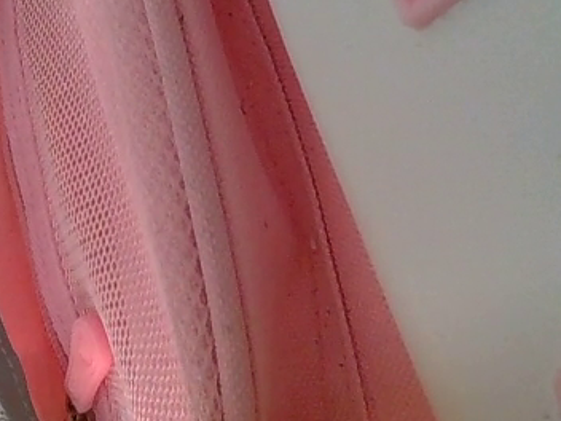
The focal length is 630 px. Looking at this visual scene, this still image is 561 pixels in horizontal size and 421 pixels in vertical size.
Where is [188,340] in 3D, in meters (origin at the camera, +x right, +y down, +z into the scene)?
(-0.012, 0.017, 0.081)

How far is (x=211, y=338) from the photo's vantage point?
8.1 cm

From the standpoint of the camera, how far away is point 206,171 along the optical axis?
0.08 m

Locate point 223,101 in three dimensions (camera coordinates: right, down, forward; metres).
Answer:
(-0.008, -0.015, 0.088)

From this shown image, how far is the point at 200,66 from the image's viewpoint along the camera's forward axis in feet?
0.28

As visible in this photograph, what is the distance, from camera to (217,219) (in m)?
0.08

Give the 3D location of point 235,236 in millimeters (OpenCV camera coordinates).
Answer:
(-6, 4, 84)

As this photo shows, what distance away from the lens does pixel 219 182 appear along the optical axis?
0.278 ft

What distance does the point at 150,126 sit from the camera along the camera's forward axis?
0.08m

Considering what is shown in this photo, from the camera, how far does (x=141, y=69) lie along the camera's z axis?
0.279 ft

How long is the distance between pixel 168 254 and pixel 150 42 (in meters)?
0.03

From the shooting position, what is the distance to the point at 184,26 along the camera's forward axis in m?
0.09

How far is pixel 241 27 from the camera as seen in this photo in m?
0.10
